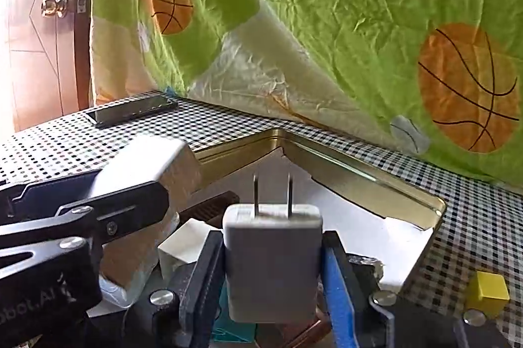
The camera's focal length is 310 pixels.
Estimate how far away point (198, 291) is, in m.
0.080
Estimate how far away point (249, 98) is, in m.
0.501
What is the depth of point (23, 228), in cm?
6.8
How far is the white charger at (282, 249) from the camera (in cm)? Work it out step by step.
Real size ≈ 3.4 cm
Opposite edges: (225, 249), (321, 249)
Size in pixels = 321 - 225 = 96 px
Distance = focal length × real size / size in pixels = 310 × 3.4 / 96 = 11.0 cm
